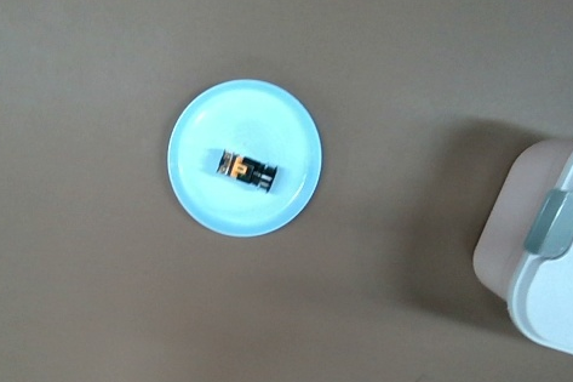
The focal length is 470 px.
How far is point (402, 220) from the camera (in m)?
0.602
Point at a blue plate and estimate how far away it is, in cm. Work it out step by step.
Location: (250, 118)
Endpoints: (244, 80), (244, 235)
Apparent span = 235 − 80 = 155 px
Real span ≈ 18.5 cm
Depth = focal length × real span / apparent span = 470 × 18.5 / 155 = 56.1 cm
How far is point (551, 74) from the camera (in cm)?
55.3
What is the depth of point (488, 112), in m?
0.565
